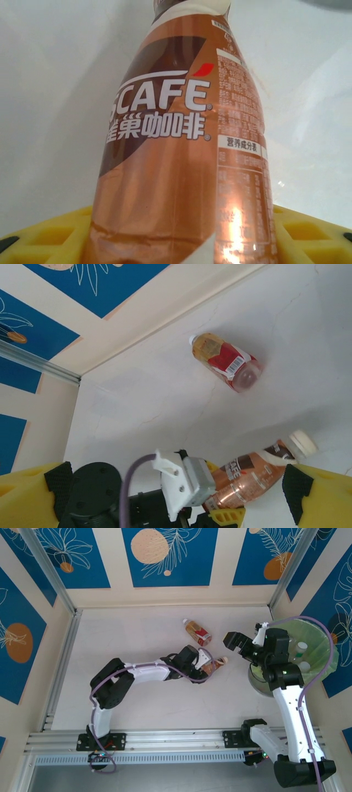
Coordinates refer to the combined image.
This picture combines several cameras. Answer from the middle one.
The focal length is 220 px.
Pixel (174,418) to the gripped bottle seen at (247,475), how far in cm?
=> 25.6
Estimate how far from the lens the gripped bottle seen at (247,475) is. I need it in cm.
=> 27.0
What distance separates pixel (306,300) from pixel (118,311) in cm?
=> 48.2
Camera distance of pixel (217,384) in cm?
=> 45.9
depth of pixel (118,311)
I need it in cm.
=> 63.8
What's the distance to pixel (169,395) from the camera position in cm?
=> 54.3
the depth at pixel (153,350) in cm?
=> 65.4
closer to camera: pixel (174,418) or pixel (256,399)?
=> pixel (256,399)
